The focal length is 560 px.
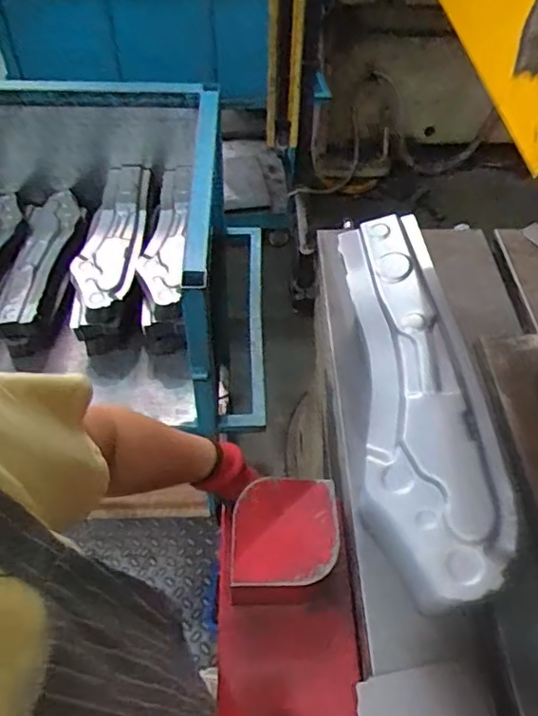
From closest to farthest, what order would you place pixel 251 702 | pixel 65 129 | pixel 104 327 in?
pixel 251 702 → pixel 104 327 → pixel 65 129

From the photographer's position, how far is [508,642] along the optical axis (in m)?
0.595

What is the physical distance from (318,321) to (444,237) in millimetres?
271

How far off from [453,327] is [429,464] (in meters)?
0.174

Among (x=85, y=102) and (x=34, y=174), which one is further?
(x=34, y=174)

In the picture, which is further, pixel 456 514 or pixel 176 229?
pixel 176 229

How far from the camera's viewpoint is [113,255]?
1286 mm

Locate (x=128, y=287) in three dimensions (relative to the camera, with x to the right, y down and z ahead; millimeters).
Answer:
(-308, -154, 1233)

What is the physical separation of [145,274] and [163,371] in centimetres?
23.5

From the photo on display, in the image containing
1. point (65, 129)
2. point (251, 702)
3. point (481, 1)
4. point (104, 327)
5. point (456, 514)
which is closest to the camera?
point (456, 514)

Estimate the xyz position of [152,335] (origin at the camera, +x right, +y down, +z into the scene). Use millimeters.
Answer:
(-261, -51, 1260)

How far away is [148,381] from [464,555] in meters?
0.904

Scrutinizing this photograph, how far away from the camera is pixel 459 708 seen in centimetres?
56.7

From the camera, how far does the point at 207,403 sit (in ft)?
3.822

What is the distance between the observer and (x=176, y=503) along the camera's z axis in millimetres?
1684

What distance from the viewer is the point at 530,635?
0.593 metres

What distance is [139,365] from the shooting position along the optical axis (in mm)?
1322

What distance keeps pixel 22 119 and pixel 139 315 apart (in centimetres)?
62.1

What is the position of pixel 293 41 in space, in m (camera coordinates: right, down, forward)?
(0.034, -0.437, 0.767)

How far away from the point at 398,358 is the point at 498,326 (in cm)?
27.8

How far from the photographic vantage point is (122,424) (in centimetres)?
49.4

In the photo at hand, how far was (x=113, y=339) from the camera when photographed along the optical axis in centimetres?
126.5

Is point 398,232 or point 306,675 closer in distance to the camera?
point 306,675
